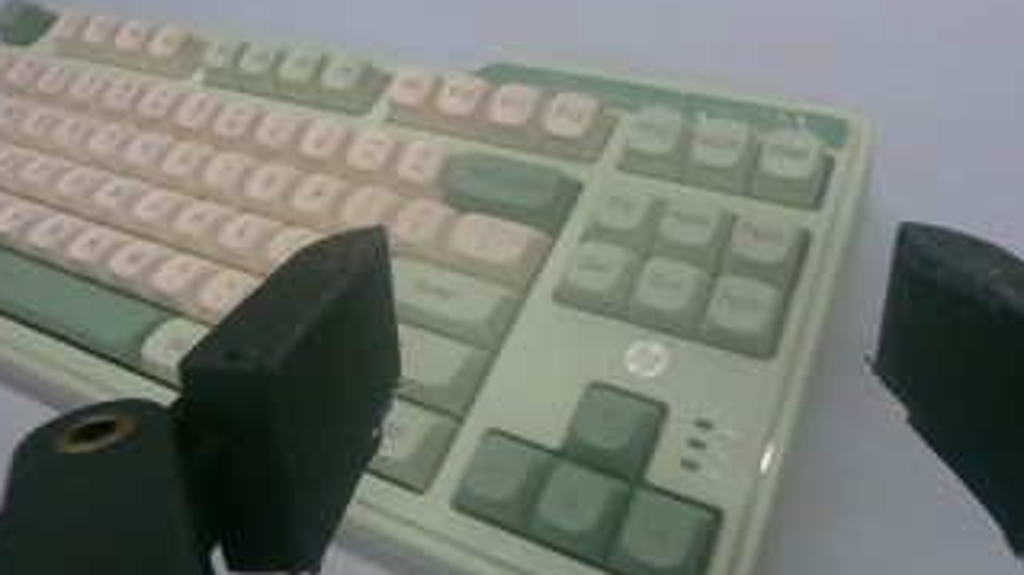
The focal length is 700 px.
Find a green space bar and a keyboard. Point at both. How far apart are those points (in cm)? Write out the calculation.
Green space bar: at (88, 313), depth ≈ 20.0 cm
Keyboard: at (617, 216), depth ≈ 18.4 cm
Gap across the image ≈ 15.4 cm
Depth gap = 20.0 - 18.4 = 1.6 cm
Straight-line distance = √(gap across the image² + depth gap²) = √(15.4² + 1.6²) = 15.5 cm
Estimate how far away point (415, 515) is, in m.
0.15
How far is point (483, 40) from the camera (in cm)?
30.4
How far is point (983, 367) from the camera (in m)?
0.08
